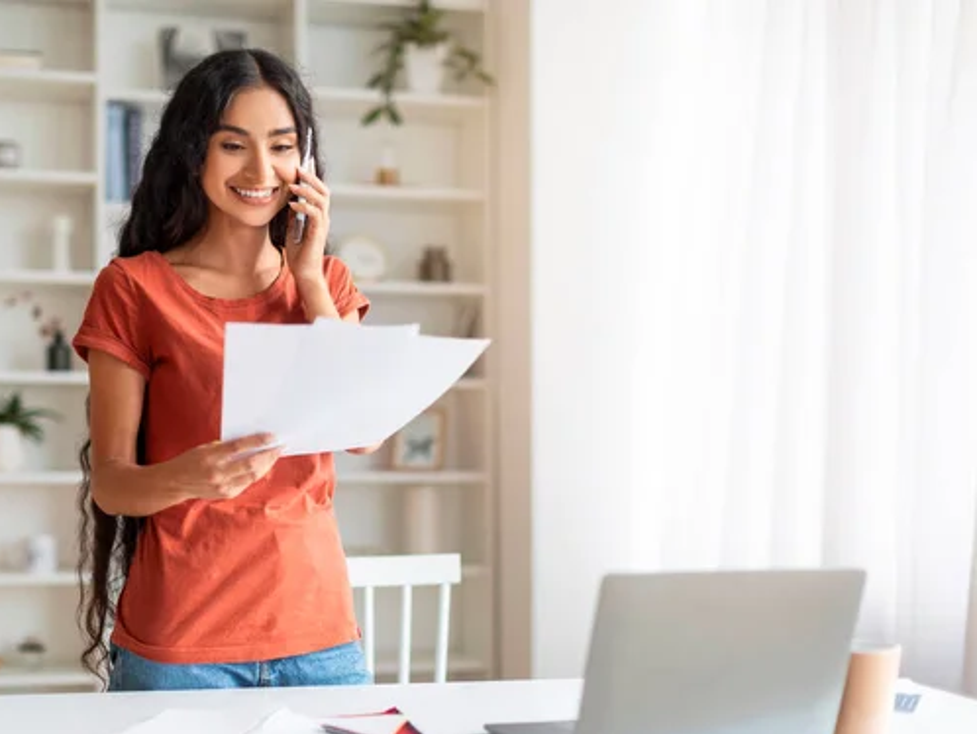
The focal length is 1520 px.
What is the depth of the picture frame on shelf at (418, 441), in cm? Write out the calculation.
Opposite edges: (432, 406), (432, 470)
Real span ≈ 17.9 cm
Span in the image = 470 - 406 = 64 px
Depth = focal length × real span / span in the image = 1520 × 17.9 / 64 = 425.1 cm
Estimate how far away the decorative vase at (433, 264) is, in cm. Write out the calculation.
Opposite edges: (435, 245), (435, 282)
Real span ≈ 10.2 cm
Span in the image = 282 - 245 = 37 px
Depth = focal length × real span / span in the image = 1520 × 10.2 / 37 = 419.0 cm
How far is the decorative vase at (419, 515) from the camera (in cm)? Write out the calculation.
Opposite edges: (421, 485), (421, 553)
Real span ≈ 18.9 cm
Span in the image = 553 - 485 = 68 px
Depth = focal length × real span / span in the image = 1520 × 18.9 / 68 = 422.5 cm
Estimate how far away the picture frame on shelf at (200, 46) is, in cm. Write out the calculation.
Opposite edges: (159, 44), (247, 44)
Real span ≈ 24.0 cm
Span in the image = 247 - 159 = 88 px
Depth = focal length × real span / span in the image = 1520 × 24.0 / 88 = 414.5 cm
